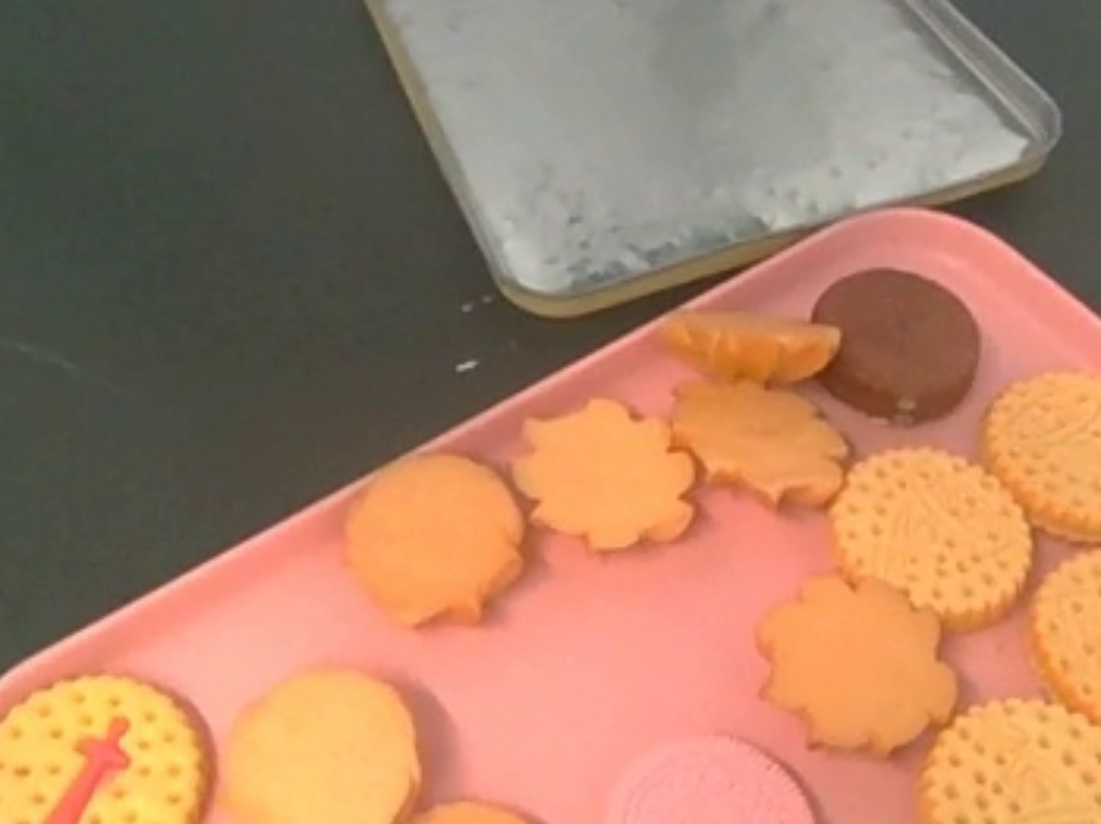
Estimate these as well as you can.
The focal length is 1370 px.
the orange cookie seen at <847, 640>, width
[A] 6.9 cm
[B] 4.0 cm
[C] 2.3 cm
Answer: B
Checking: how far is the orange cookie seen at <847, 640> from my camera right now?
[A] 16.5 cm
[B] 29.7 cm
Answer: B
